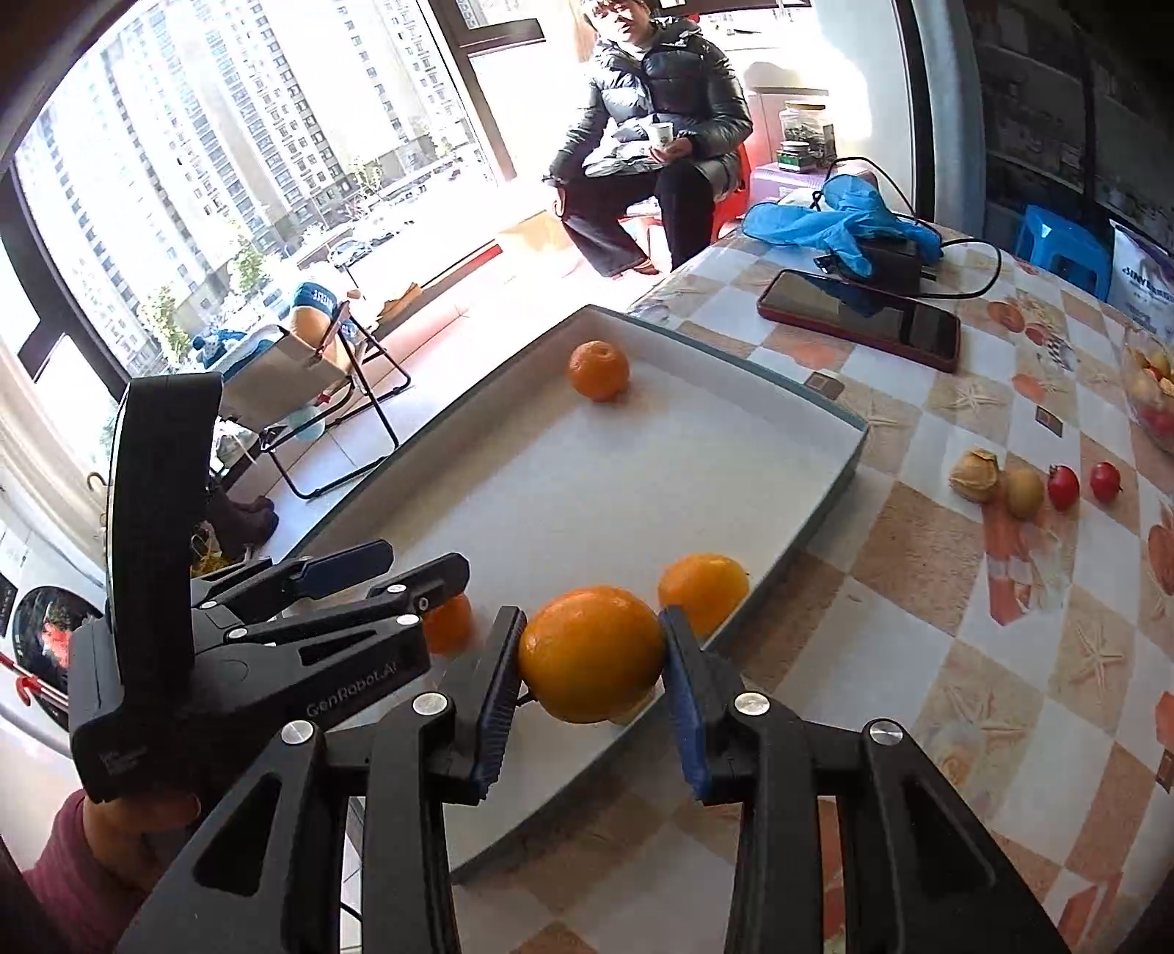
To shift the view from the orange at [593, 647] toward the phone at [910, 329], should the camera pan left or right?
A: left
B: right

B

If the phone at [910, 329] is handed over to where the orange at [593, 647] sits, which way does it travel in the image, left or right?
A: right
B: left

B

If you had to point to where the red case at [768, 312] is, would you point left or right of centre?
A: left
B: right

B

